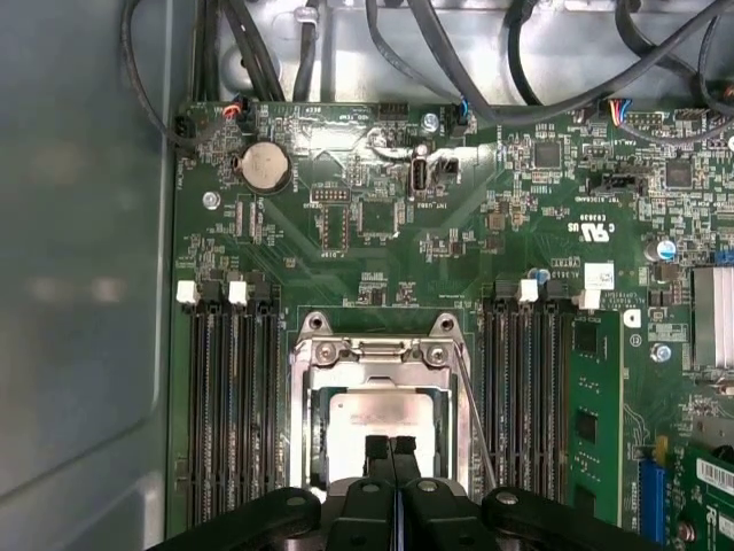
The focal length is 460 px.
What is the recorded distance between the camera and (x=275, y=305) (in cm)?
18.9

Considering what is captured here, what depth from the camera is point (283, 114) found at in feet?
0.652

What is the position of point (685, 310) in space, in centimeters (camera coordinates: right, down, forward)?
(13.9, 1.3, 19.5)

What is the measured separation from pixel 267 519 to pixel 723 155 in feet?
0.759

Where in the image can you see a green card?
[596,413]

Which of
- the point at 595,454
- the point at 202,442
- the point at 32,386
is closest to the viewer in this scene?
the point at 32,386

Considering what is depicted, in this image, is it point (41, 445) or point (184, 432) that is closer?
point (41, 445)

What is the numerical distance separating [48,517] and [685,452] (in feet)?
0.702

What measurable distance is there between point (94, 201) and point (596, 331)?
0.181 meters

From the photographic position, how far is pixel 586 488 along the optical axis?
0.570 ft

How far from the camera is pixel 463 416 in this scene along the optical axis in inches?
7.53

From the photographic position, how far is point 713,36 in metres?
0.199

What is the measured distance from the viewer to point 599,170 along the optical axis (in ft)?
0.649

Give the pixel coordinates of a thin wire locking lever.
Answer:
(477, 425)

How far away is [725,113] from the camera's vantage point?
0.622 ft

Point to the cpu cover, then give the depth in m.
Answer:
(379, 357), 0.188 m

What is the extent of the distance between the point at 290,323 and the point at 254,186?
60mm

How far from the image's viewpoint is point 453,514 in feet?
0.321

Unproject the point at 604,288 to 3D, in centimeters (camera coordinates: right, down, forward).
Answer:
(10.4, 0.3, 19.6)

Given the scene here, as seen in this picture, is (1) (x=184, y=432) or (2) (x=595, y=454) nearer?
(2) (x=595, y=454)
